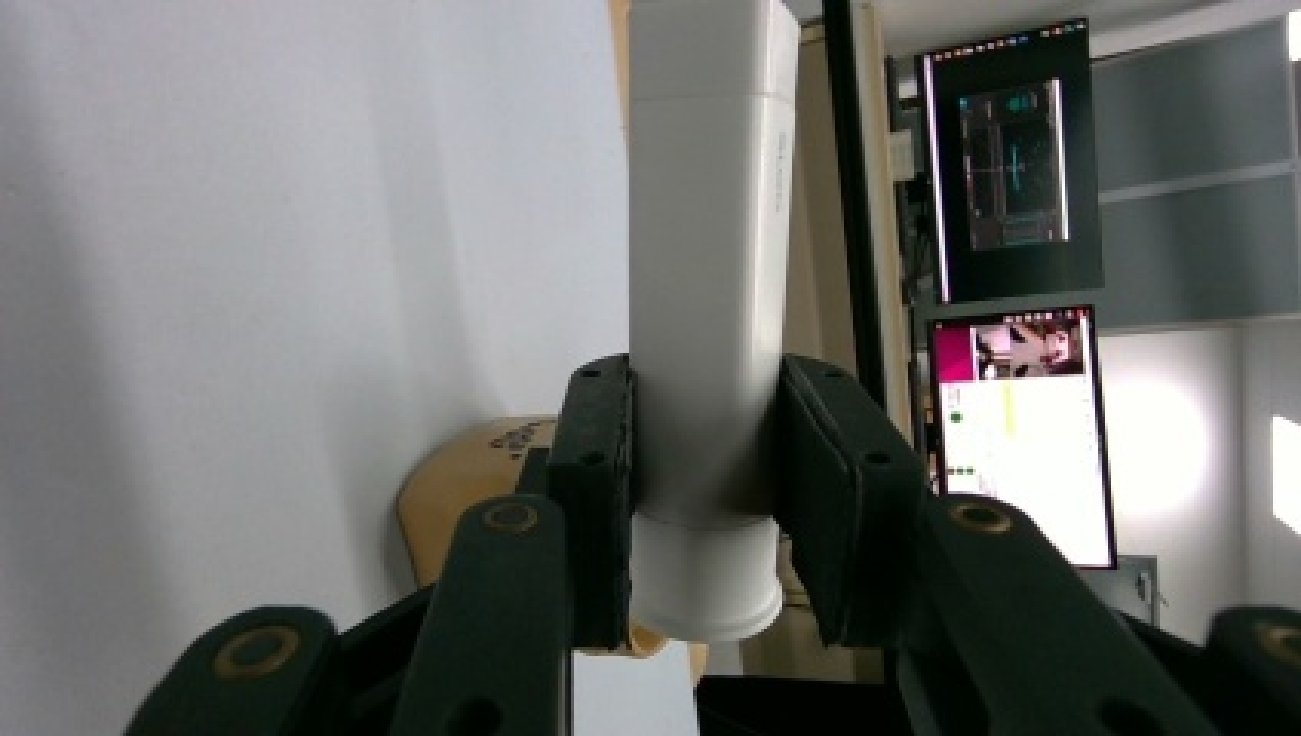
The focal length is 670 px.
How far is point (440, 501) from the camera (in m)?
0.198
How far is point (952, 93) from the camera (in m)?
1.599
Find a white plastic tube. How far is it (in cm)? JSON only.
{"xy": [710, 69], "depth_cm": 7.8}
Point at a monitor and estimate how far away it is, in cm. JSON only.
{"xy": [1014, 360], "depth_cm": 158.8}
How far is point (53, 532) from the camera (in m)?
0.125
